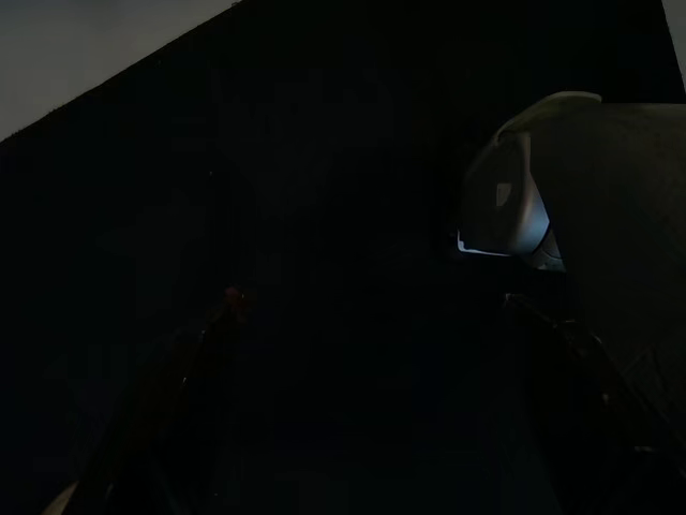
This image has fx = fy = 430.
Depth estimate for the spot at pixel [240, 127], please. Give it in mm.
around 561 millimeters

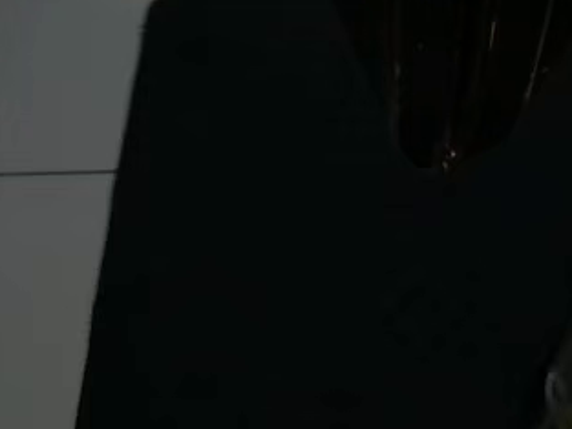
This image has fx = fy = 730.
Depth estimate for the spot at pixel [94, 362], please. Give it in mm.
around 635 millimeters

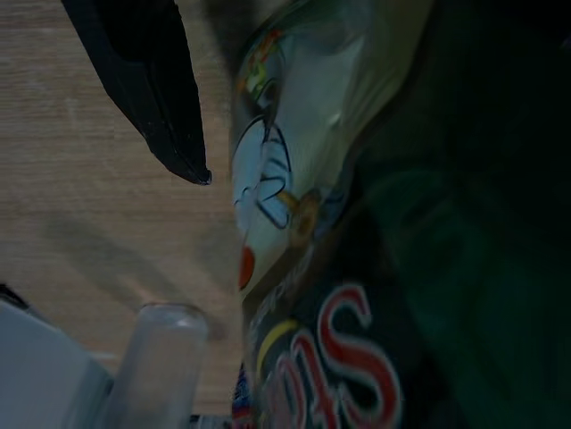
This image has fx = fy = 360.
Depth estimate for the spot at pixel [476, 178], please. Give it in mm.
around 70 millimeters

